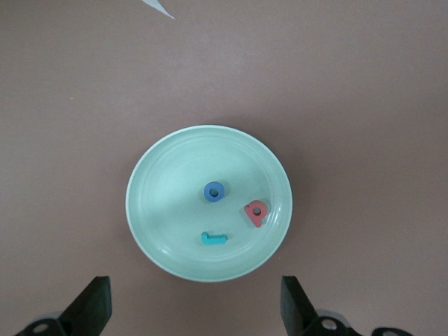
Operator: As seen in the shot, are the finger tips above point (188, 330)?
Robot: yes
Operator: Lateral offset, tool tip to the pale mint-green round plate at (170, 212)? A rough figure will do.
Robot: left by 2 in
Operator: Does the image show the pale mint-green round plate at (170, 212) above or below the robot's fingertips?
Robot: above
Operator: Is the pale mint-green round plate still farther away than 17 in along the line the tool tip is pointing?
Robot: no
